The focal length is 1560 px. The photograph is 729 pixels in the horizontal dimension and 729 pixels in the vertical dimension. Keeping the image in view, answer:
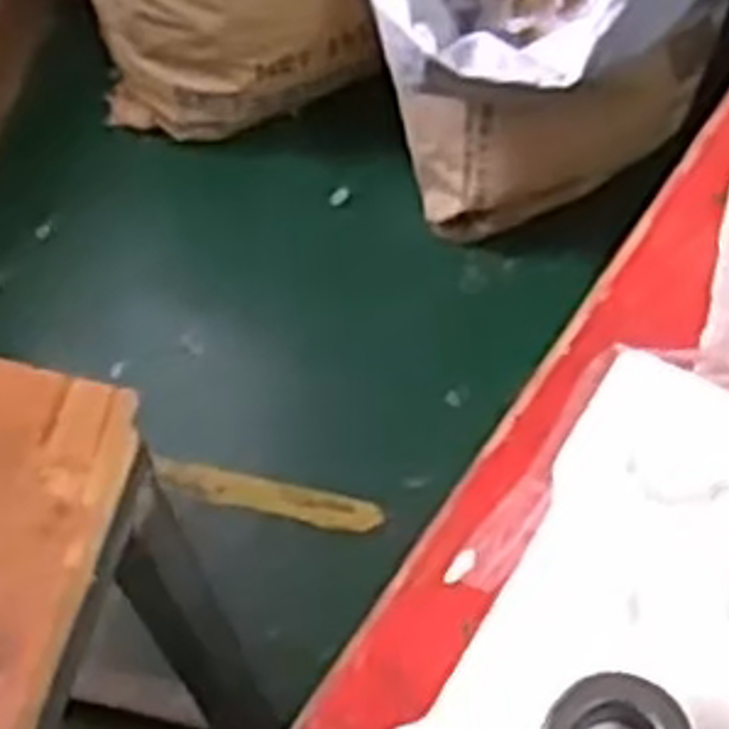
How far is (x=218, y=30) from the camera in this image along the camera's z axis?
1577 mm

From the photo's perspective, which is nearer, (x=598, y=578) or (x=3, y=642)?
(x=598, y=578)

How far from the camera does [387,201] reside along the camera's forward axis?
1.66m

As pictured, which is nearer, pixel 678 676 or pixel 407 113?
pixel 678 676

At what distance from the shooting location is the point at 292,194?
171.3cm

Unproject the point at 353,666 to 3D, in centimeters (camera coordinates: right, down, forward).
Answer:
(-0.5, 15.2, 78.8)

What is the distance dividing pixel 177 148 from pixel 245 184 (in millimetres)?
85

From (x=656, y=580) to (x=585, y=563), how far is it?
32 mm

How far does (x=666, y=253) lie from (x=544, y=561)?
0.24 metres

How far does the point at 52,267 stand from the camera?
171.4cm

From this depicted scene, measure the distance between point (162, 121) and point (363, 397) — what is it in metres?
0.37

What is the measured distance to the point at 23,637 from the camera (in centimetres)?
84.3

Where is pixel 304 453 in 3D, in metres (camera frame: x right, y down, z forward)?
(-0.063, 0.096, 1.684)

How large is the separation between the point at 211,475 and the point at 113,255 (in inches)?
13.39

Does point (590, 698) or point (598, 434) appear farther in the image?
point (598, 434)

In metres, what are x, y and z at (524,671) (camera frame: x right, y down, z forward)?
(0.069, 0.132, 0.663)

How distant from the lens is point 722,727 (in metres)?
0.65

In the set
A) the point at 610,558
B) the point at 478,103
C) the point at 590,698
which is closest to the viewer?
the point at 590,698

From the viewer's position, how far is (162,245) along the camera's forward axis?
5.820 feet

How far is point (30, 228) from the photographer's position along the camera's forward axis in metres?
1.71

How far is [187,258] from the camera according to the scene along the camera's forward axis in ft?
5.80

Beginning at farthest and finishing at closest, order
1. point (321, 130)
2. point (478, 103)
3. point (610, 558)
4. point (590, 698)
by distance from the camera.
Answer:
point (321, 130), point (478, 103), point (610, 558), point (590, 698)

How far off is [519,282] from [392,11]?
0.34m
